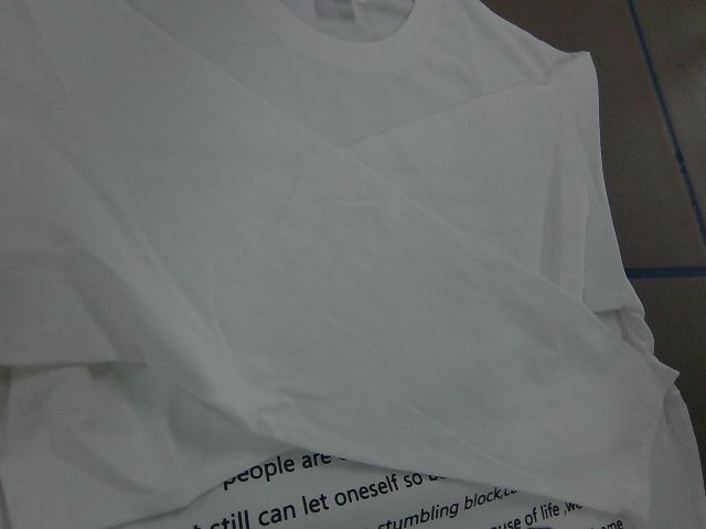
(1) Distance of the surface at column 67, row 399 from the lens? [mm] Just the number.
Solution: 233
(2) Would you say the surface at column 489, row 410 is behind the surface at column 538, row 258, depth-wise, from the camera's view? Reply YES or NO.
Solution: NO
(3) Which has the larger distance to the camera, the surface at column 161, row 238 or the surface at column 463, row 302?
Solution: surface at column 463, row 302
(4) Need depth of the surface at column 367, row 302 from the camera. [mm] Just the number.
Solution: 323
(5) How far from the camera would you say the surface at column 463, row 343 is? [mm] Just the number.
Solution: 348
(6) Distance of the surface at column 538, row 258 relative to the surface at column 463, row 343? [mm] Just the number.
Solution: 106
